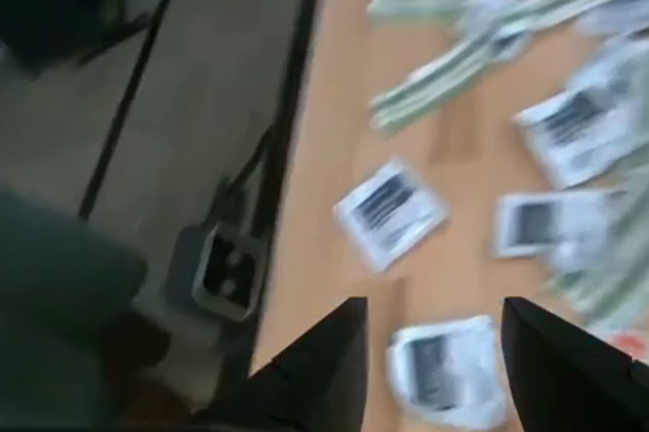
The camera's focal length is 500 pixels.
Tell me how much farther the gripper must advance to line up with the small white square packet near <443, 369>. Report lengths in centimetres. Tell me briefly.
Looks like 10.8 cm.
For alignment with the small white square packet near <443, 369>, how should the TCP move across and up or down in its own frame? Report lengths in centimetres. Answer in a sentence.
Slide 1.3 cm to the right and 9.4 cm down.
